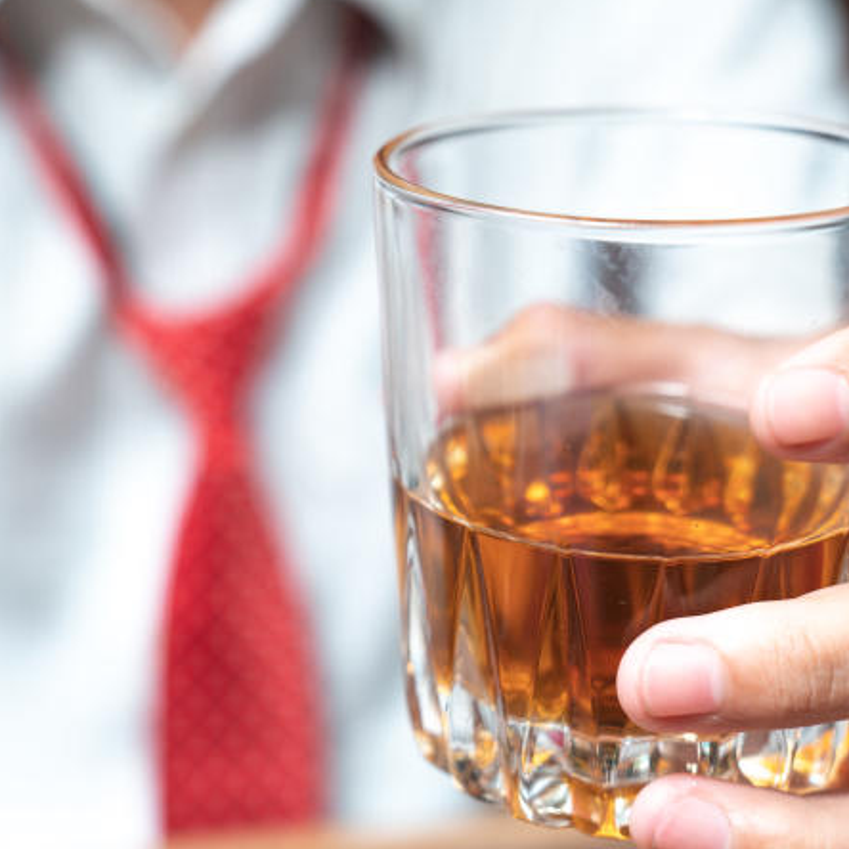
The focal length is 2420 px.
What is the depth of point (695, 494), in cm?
35.2
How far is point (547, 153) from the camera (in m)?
0.377
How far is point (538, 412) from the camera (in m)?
0.353
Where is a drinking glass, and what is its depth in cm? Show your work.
Location: (616, 419)
Edges: (536, 821), (679, 115)
Size in pixels = √((679 - 536)² + (821 - 115)²) = 720 px
Actual size ≈ 10.3 cm
Depth = focal length · actual size / size in pixels = 2420 · 10.3 / 720 = 34.6 cm
